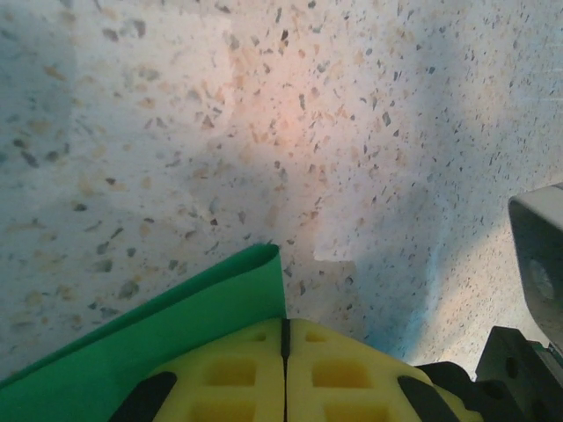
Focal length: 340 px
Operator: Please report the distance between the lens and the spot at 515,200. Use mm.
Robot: 85
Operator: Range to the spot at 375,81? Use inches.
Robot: 3.8
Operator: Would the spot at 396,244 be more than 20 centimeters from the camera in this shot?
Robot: no
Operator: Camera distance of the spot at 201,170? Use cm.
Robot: 6.8
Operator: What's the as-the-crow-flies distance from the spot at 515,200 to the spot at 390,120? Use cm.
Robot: 4.1
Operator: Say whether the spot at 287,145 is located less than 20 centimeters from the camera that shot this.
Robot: yes
